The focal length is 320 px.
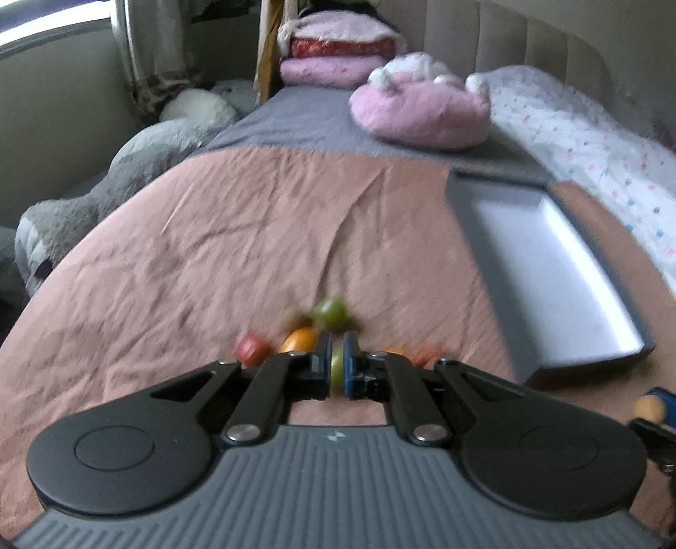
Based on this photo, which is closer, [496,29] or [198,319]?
[198,319]

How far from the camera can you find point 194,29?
1218 millimetres

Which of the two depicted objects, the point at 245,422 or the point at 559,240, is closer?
the point at 245,422

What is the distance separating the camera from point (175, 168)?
47.0 centimetres

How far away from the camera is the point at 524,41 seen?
1.307m

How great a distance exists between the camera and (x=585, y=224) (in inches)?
16.22

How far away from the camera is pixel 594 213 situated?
44.1 centimetres

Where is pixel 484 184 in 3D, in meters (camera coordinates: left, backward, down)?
(-0.214, -0.417, -0.117)

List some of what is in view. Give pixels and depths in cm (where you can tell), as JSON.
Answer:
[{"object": "green fruit", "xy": [336, 368]}, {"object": "grey plush toy", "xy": [105, 190], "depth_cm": 77.3}]

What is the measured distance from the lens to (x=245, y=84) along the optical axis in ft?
4.549

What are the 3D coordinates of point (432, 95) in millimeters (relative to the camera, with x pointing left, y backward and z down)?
(-185, -538, -332)

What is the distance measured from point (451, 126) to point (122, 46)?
4.651 ft

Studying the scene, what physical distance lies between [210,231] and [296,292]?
0.453ft

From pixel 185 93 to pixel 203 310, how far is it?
4.594 ft

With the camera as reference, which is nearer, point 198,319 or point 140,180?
point 198,319

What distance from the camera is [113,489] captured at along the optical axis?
34 millimetres

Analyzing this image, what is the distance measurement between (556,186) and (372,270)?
0.479 meters

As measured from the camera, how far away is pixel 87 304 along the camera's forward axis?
0.767 feet
